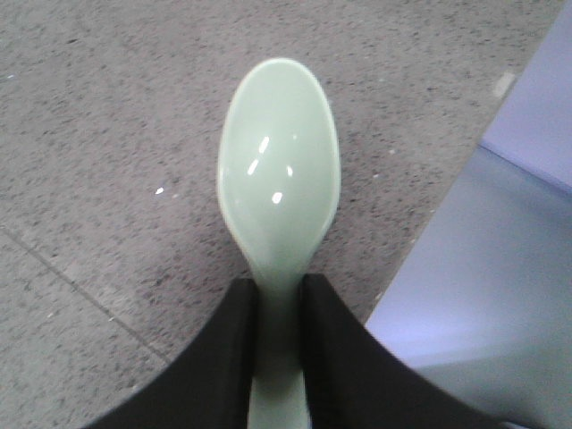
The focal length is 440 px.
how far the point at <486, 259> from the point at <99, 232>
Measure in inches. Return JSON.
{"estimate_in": 39.5}
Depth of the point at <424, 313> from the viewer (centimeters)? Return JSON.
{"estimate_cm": 99.2}
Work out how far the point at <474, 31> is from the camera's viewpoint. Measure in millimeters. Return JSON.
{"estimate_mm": 313}
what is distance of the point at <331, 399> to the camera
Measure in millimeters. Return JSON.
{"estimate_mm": 77}
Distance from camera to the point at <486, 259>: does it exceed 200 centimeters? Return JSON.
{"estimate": false}
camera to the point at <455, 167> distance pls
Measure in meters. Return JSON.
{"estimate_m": 0.280}
